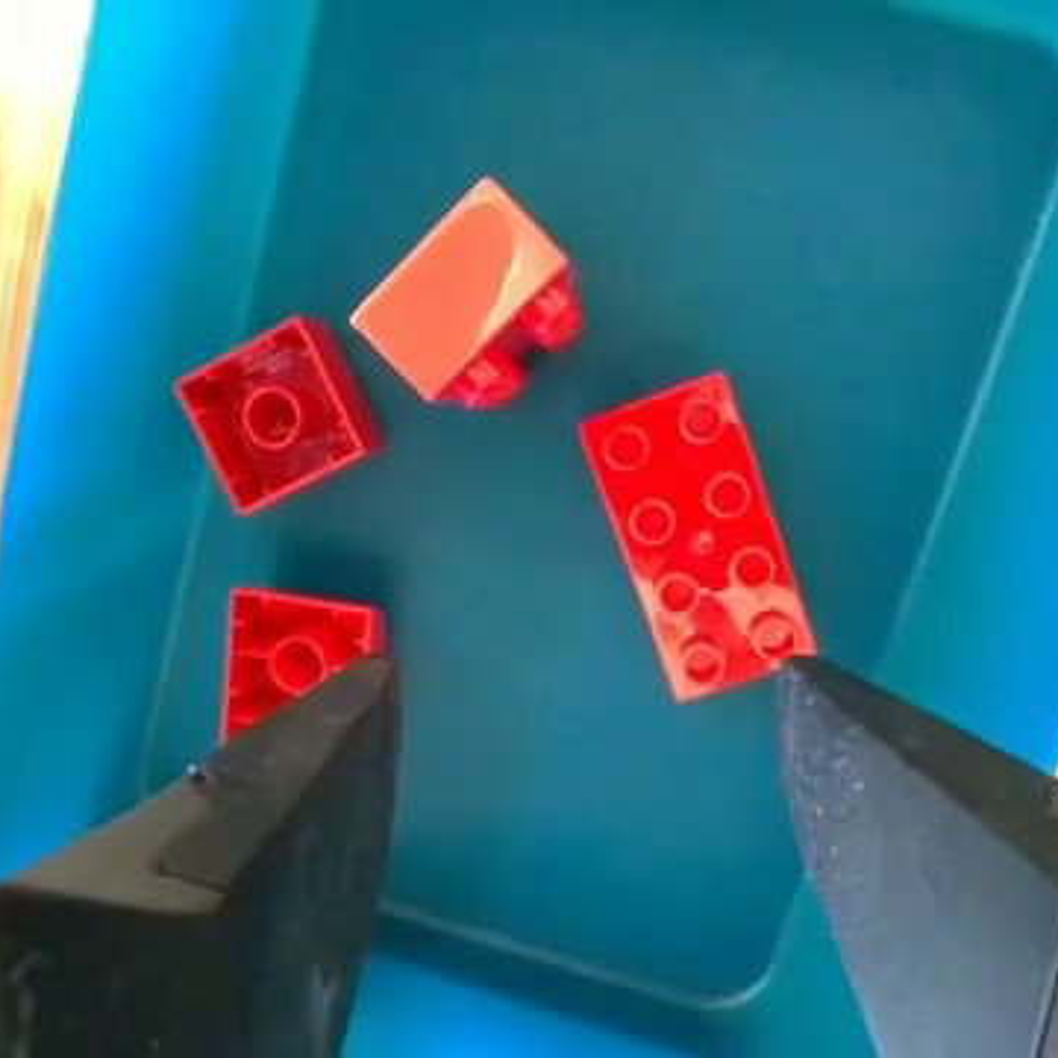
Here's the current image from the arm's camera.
The red block at (x=665, y=445) from the blue tray at (x=912, y=210), distance in centimeters? Reply in plain English.
Estimated: 8.0cm.
Can u tell how long the red block at (x=665, y=445) is
Measure in centimeters. Reply in plain English.
I make the red block at (x=665, y=445) about 5.9cm.
Does the red block at (x=665, y=445) stretch wider than 4.4cm?
no
Range to the orange-red block at (x=474, y=304) in centimeters? Reply in plain English.
The depth is 15.0cm.
